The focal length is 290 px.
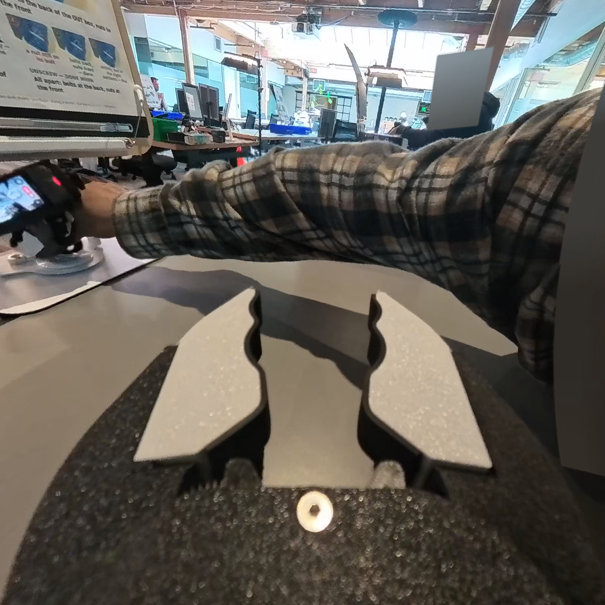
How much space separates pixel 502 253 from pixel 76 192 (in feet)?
1.395

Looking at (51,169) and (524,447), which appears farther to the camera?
(51,169)

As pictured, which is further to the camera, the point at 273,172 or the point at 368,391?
the point at 273,172

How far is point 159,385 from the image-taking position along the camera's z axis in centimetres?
7.8

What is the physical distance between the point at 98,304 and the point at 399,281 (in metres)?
0.430

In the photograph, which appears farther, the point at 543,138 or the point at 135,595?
the point at 543,138

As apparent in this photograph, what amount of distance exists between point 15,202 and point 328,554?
1.357 ft

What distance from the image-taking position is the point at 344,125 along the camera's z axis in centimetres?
392.3

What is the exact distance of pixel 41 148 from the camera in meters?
0.332

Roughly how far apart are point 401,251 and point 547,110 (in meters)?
0.134

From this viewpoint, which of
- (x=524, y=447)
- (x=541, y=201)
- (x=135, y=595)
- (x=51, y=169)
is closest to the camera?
(x=135, y=595)

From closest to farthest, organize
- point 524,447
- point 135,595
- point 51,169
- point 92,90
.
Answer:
point 135,595 → point 524,447 → point 51,169 → point 92,90

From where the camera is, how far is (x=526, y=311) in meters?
0.208

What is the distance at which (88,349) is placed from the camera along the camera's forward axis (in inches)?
11.43

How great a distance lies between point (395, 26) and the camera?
346.0cm

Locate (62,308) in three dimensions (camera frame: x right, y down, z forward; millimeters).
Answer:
(-273, 7, 345)

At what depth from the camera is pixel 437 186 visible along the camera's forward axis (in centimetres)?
22.9

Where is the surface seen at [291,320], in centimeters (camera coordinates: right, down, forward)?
(-1.2, 2.3, 36.0)

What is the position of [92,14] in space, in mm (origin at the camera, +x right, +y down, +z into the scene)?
(-251, -347, 376)

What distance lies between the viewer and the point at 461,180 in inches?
8.52

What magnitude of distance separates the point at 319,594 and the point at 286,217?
11.47 inches

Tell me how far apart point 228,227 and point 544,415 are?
1.219 feet

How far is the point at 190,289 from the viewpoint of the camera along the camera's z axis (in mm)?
403
